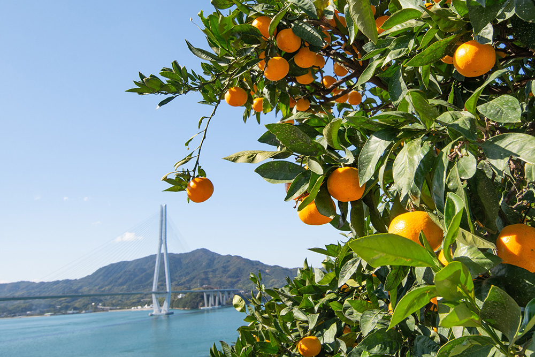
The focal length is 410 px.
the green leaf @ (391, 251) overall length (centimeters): 9
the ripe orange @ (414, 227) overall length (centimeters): 7
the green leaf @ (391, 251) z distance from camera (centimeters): 41
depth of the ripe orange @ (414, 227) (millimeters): 554
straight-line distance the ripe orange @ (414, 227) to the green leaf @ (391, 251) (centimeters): 17
